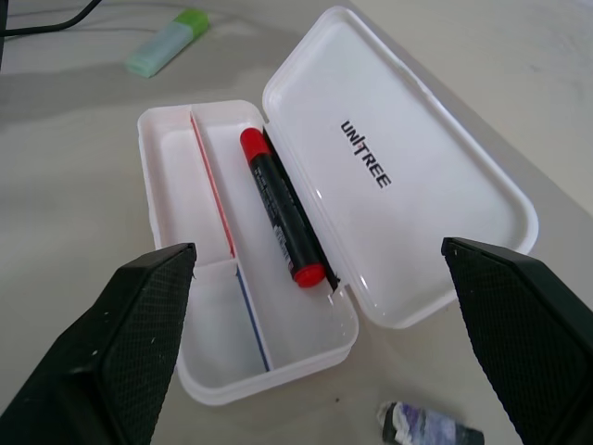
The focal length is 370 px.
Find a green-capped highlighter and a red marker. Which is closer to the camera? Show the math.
Green-capped highlighter: pixel (155, 53), depth ≈ 32.8 cm
Red marker: pixel (308, 271), depth ≈ 18.2 cm
Comparison: 18.2 < 32.8
Closer: red marker
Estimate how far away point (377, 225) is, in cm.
17.8
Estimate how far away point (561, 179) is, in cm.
28.7
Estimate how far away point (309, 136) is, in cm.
22.4
